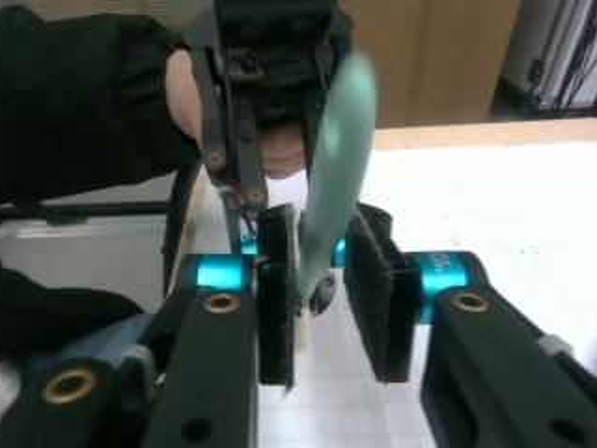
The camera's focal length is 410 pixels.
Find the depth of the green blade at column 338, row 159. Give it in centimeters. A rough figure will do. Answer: approximately 8 centimeters
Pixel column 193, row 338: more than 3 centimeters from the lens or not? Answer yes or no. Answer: yes
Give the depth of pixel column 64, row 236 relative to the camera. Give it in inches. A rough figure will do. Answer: approximately 56 inches
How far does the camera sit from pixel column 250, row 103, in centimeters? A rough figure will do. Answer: approximately 18 centimeters
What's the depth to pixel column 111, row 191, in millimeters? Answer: approximately 1617 millimeters
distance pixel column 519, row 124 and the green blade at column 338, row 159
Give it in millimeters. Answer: approximately 633 millimeters
